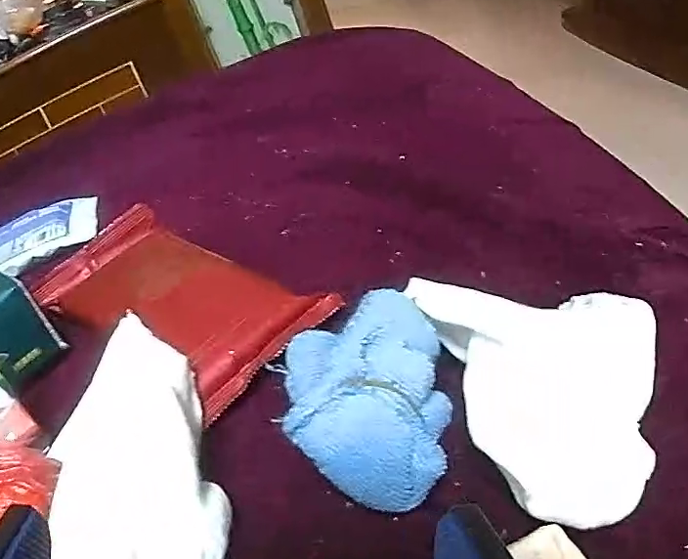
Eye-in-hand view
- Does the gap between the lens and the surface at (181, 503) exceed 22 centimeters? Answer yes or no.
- no
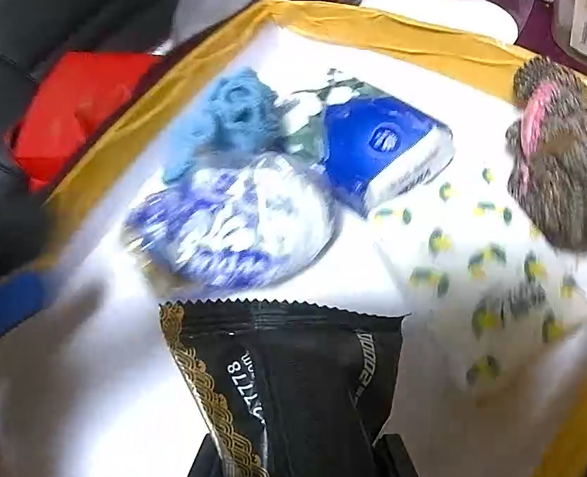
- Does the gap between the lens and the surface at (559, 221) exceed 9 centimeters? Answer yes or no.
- yes
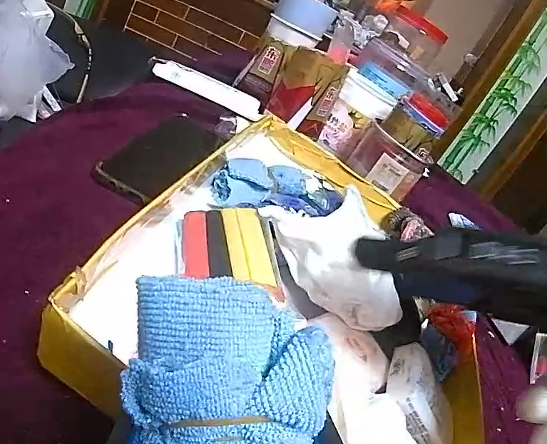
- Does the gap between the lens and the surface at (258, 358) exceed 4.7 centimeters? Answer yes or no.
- yes
